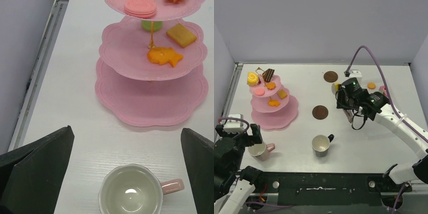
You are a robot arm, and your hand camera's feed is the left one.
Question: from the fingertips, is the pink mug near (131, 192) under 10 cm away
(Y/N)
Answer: N

